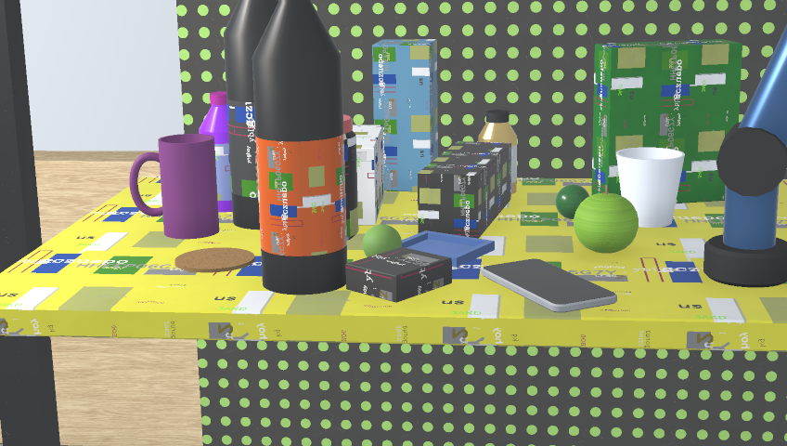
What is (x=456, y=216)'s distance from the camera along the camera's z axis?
4.662 ft

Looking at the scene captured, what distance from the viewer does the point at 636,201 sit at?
145.4 cm

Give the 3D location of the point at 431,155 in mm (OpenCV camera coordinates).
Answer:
(51, -91, 1660)

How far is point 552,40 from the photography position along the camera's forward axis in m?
1.950

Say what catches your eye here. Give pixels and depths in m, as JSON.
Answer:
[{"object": "cup", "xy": [651, 182], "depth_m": 1.438}]

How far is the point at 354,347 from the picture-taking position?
6.937ft

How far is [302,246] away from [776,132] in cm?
47.6

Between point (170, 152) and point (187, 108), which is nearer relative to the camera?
point (170, 152)

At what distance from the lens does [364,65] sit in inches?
78.46

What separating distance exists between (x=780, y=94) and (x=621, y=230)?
0.230 metres

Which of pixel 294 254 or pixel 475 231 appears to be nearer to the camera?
pixel 294 254

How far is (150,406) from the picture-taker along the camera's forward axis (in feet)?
9.972

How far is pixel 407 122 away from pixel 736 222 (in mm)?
546

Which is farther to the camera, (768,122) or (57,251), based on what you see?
(57,251)

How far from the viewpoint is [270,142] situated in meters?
1.196

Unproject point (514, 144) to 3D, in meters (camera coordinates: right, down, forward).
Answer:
(0.161, -0.104, 1.634)

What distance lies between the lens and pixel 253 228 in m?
1.484

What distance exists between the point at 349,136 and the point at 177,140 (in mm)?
224
